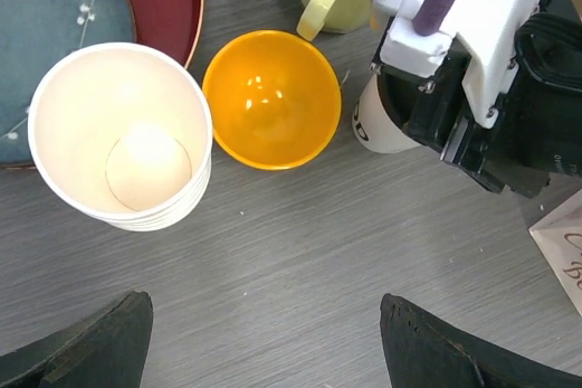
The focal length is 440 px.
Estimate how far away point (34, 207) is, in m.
0.375
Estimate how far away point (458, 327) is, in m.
0.432
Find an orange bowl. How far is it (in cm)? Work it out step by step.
Position in the image: (272, 93)
Endpoints: (257, 31), (291, 168)
Span in pixels = √((291 − 257)² + (168 − 31)²) = 141 px
Actual span ≈ 11.1 cm
Depth = focal length × actual span / span in pixels = 440 × 11.1 / 141 = 34.6 cm
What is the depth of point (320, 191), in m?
0.412
